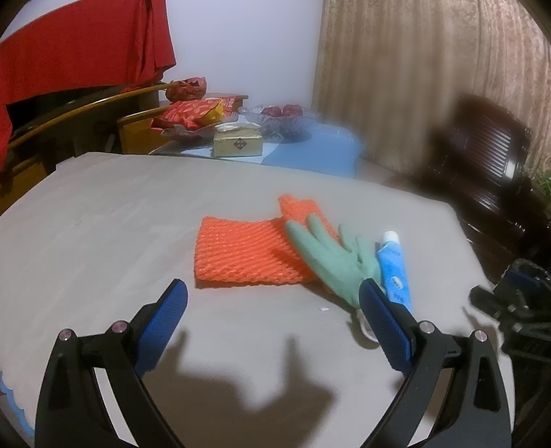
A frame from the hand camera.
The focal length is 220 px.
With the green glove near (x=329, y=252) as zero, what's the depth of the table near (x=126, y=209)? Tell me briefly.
Around 11.2 cm, I think.
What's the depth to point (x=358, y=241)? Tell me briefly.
Estimated at 25.6 cm.
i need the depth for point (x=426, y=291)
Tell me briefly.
Somewhere near 22.7 cm.
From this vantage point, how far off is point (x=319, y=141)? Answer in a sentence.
I'd estimate 68.6 cm.
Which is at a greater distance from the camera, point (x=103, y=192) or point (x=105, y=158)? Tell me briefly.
Point (x=105, y=158).
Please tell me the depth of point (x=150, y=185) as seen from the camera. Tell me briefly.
About 40.6 cm from the camera.
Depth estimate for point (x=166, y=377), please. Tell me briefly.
14.2 cm, roughly.
